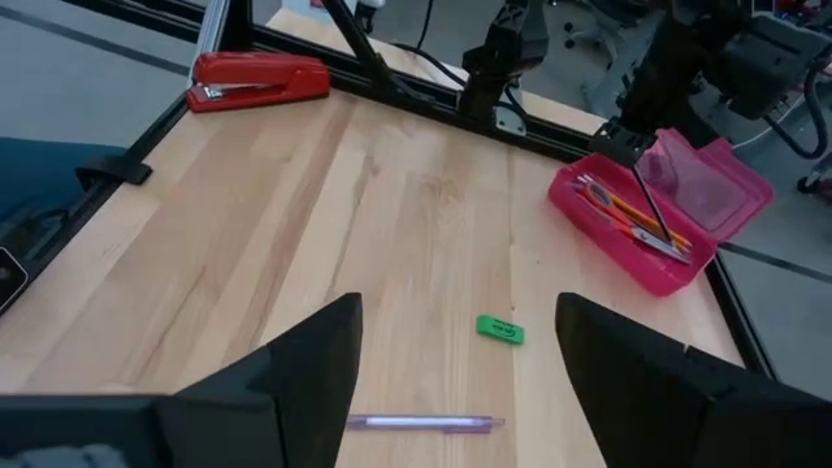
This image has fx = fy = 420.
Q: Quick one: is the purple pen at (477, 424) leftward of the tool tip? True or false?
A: false
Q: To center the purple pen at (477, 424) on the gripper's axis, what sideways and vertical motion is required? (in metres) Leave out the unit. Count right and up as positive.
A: 0.040, -0.220
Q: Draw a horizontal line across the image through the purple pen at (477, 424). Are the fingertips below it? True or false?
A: false
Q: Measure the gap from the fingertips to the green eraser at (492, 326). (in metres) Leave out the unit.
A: 0.328
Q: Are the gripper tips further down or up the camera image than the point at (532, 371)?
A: up
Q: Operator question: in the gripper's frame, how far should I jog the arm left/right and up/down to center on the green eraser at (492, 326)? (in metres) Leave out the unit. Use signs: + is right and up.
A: 0.064, -0.178
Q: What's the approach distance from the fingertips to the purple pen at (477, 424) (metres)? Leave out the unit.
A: 0.183
